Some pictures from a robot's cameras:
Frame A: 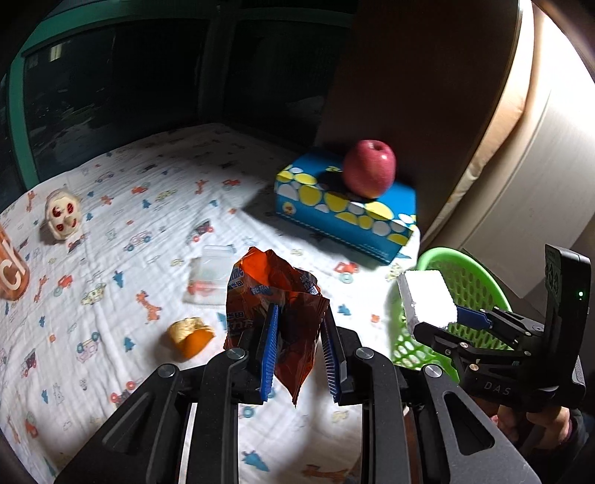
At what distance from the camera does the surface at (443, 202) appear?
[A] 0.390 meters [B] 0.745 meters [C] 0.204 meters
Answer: A
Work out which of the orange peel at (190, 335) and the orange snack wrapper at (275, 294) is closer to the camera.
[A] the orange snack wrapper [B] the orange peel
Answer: A
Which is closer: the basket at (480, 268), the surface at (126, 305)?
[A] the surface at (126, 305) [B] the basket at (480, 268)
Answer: A
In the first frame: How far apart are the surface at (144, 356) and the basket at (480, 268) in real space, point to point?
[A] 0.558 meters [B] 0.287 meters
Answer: A
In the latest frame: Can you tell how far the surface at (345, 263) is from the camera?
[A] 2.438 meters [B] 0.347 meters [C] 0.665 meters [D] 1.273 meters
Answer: B
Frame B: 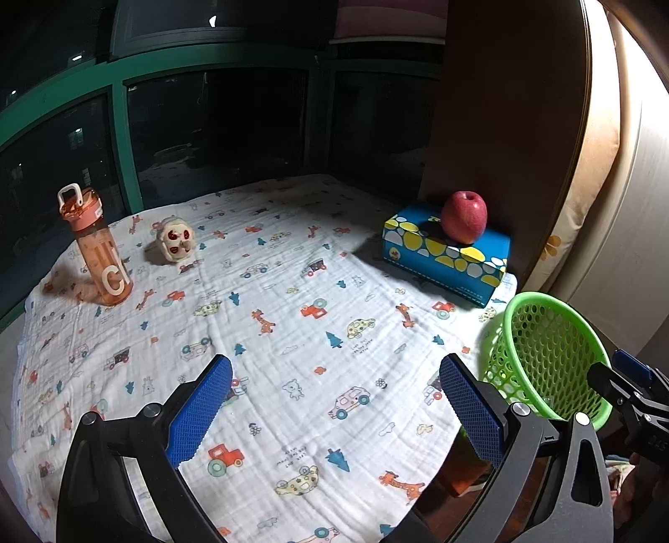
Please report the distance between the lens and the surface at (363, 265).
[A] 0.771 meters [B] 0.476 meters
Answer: B
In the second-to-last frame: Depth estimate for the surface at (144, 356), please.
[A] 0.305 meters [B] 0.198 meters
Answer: B
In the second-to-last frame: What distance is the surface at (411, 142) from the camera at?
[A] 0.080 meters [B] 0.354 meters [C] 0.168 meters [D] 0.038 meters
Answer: B
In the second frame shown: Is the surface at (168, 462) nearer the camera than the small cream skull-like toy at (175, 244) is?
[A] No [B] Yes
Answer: B
